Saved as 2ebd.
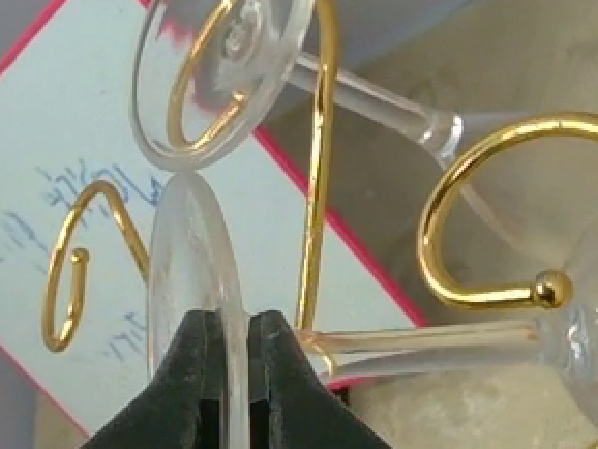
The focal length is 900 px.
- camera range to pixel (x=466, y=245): 0.581 m.
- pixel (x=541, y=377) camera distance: 0.518 m.
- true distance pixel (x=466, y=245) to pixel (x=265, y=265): 0.130 m.
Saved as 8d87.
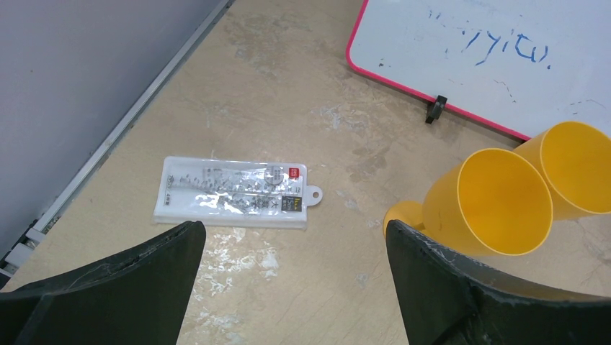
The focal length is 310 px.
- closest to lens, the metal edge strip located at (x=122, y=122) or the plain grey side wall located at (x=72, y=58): The plain grey side wall.
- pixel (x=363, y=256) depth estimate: 0.373 m.
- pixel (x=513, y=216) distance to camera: 0.270 m.
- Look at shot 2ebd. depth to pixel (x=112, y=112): 0.535 m.
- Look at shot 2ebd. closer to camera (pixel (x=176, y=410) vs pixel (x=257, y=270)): Pixel (x=176, y=410).
